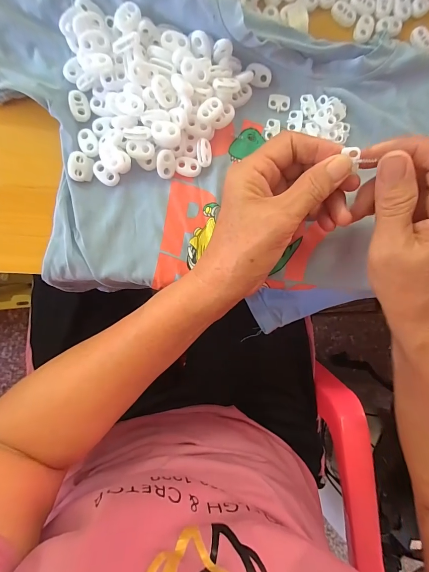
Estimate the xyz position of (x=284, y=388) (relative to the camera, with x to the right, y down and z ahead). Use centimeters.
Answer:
(9.3, 13.6, 39.1)

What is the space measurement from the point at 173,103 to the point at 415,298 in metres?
0.231

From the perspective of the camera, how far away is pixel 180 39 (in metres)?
0.226

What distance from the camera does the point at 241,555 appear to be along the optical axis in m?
0.187

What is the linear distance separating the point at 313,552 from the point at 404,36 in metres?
0.425

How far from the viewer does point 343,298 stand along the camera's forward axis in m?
0.359

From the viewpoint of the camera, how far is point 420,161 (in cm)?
18.3

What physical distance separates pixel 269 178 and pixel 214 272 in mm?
76

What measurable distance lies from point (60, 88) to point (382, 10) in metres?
0.280

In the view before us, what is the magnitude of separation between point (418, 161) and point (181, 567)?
287 mm

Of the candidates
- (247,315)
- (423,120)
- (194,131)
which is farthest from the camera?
(247,315)

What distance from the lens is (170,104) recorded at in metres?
0.233

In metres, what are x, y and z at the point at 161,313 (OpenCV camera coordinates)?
(-0.039, 0.020, 0.215)

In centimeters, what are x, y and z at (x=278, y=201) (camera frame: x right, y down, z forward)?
(4.2, -5.5, 19.1)

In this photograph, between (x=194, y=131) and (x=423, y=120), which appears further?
(x=423, y=120)

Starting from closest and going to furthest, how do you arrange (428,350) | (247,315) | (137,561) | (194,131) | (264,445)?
1. (137,561)
2. (428,350)
3. (194,131)
4. (264,445)
5. (247,315)

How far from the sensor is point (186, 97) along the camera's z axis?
0.227 meters

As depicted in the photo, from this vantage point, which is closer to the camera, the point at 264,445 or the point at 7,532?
the point at 7,532

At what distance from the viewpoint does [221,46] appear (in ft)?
0.736

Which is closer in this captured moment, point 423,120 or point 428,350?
point 428,350

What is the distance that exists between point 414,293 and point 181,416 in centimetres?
27.8

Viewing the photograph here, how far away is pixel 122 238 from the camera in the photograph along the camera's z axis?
0.250 m

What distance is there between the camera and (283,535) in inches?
8.33
